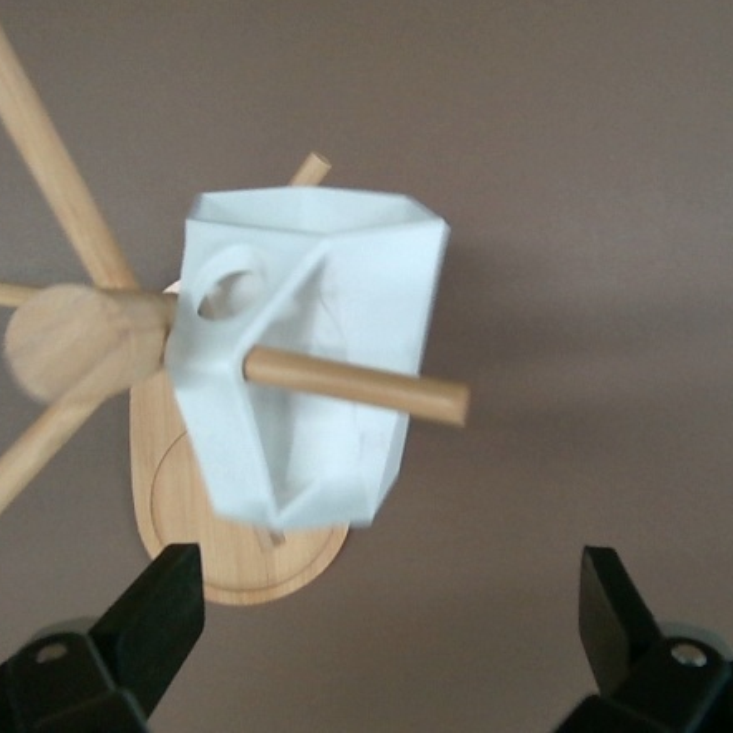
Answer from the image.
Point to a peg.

[367, 387]

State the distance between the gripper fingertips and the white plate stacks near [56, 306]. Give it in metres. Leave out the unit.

Not found

